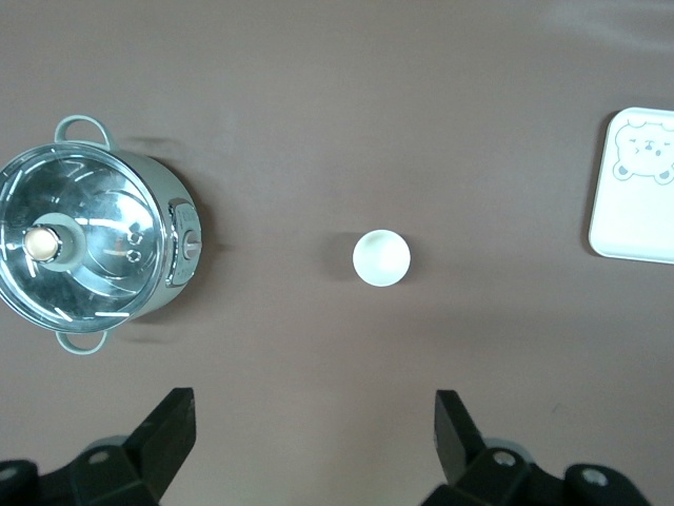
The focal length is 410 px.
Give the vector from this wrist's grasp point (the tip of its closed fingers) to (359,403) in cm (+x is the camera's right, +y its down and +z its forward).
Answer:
(4.2, 17.6, 50.2)

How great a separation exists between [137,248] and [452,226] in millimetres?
456

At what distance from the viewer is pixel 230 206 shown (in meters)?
0.634

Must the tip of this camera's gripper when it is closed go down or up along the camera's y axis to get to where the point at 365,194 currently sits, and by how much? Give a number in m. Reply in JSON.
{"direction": "up", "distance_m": 0.159}

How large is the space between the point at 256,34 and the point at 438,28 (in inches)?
10.62

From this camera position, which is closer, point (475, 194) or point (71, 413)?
point (475, 194)

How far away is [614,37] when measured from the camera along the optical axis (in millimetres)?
592

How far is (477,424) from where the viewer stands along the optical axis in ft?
2.183

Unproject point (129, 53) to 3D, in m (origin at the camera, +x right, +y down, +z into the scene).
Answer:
(-0.319, -0.309, 0.611)

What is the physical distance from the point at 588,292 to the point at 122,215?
0.703 metres

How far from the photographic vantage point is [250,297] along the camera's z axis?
2.134ft

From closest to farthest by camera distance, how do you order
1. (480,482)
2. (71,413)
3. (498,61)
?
(480,482), (498,61), (71,413)

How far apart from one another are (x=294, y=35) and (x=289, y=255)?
329 mm

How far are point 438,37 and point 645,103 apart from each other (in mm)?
322

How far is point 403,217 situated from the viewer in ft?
2.067

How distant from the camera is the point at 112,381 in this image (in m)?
0.673

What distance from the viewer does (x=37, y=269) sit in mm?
529

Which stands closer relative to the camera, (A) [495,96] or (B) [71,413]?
(A) [495,96]

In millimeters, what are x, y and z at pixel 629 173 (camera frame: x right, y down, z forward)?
(435, -127, 609)

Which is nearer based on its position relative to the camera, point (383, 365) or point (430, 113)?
point (430, 113)

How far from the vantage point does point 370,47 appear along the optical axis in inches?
23.70

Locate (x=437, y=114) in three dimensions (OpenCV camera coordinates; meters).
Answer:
(0.146, -0.215, 0.611)

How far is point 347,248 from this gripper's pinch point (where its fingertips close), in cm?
48.0

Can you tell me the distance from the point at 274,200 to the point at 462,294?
32.9 cm

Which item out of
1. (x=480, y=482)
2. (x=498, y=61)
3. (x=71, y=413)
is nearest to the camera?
(x=480, y=482)

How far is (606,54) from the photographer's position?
0.595 meters

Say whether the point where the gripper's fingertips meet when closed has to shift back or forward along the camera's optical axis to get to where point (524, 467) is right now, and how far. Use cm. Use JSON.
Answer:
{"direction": "back", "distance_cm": 6.3}
